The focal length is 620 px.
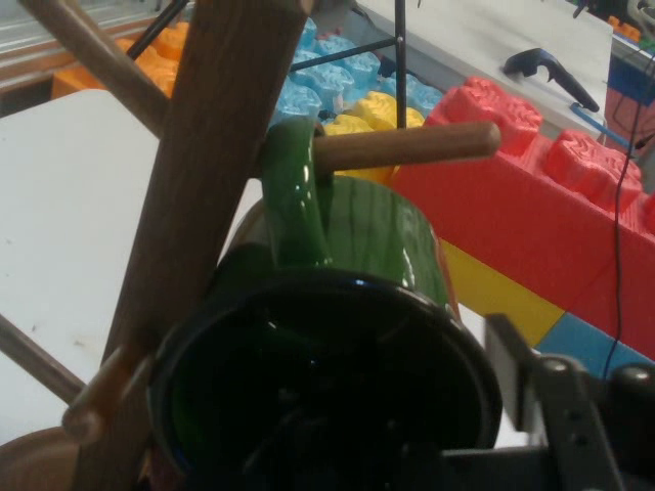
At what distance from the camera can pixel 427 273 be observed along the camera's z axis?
0.171m

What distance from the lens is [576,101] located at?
4.299 feet

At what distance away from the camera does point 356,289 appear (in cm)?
14.4

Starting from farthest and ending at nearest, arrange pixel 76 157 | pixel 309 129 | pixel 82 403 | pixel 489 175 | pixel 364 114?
pixel 364 114, pixel 489 175, pixel 76 157, pixel 309 129, pixel 82 403

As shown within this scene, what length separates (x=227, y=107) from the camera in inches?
5.65

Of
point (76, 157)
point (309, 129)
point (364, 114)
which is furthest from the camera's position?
point (364, 114)

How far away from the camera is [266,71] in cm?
13.8

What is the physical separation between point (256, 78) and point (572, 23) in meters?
2.161

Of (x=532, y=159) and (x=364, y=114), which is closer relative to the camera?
(x=532, y=159)

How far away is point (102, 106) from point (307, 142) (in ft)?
1.779

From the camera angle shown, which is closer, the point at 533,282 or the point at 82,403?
the point at 82,403

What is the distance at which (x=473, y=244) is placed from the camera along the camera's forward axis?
0.861 meters

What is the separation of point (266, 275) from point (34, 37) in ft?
2.535

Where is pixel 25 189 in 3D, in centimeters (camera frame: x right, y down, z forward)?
(-24.5, -4.4, 50.6)

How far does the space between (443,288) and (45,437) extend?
0.858 ft

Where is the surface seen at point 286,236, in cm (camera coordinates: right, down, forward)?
(-1.0, -0.2, 15.2)

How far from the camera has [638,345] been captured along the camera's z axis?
0.838 m

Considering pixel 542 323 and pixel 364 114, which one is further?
pixel 364 114

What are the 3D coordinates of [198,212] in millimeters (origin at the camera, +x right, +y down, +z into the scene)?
(-34, -8, 162)

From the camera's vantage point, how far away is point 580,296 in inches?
32.92

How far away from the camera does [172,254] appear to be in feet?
0.562

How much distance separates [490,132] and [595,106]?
50.16 inches
